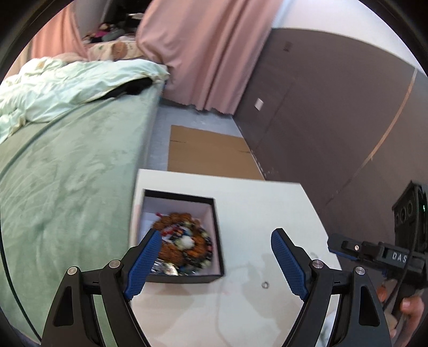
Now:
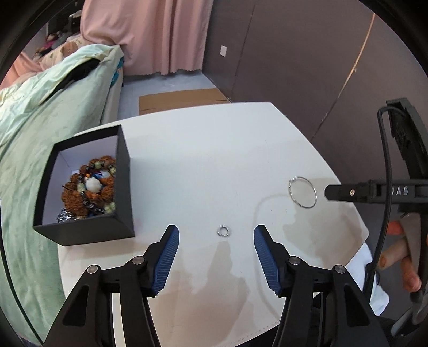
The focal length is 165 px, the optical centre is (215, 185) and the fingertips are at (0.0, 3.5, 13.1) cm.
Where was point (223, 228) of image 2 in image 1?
[265, 283]
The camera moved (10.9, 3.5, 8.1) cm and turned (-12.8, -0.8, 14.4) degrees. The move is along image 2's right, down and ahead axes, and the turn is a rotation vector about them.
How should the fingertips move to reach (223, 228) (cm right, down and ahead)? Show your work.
In image 1: (265, 283)
Lens distortion: too large to triangulate
Estimated depth ≈ 17.5 cm
Right of the camera = (x - centre x) · depth / focal length = (223 - 215) · 17.5 / 165 = 0.8 cm
Down from the camera = (y - centre y) · depth / focal length = (228 - 185) · 17.5 / 165 = 4.6 cm
Offset = (right, down, depth) - fingertips = (0.8, 4.6, 17.5) - (0.0, 3.5, 13.1) = (0.8, 1.1, 4.4) cm
Between the fingers? no
